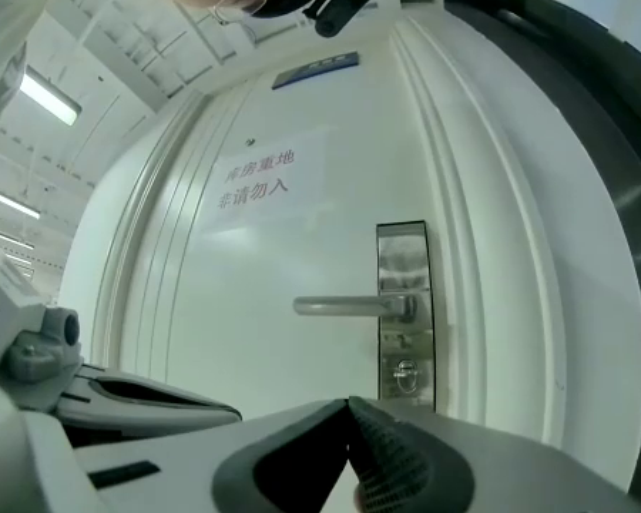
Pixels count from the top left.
So which is further, the spot at pixel (396, 118) or the spot at pixel (408, 282)?
spot at pixel (396, 118)
Straight-line distance, the spot at pixel (168, 232) to the spot at pixel (408, 282) in cm? Leave out the unit.
61.4
How far away from the viewer does the spot at pixel (449, 178) sit in cm? Leave out the unit.
26.5
What's the camera-distance offset of the spot at pixel (440, 198) beyond the spot at pixel (410, 392) in cm? Leave out the unit.
6.4
Estimate the camera's range to the spot at pixel (168, 232). [cm] Leave out the unit.
55.0
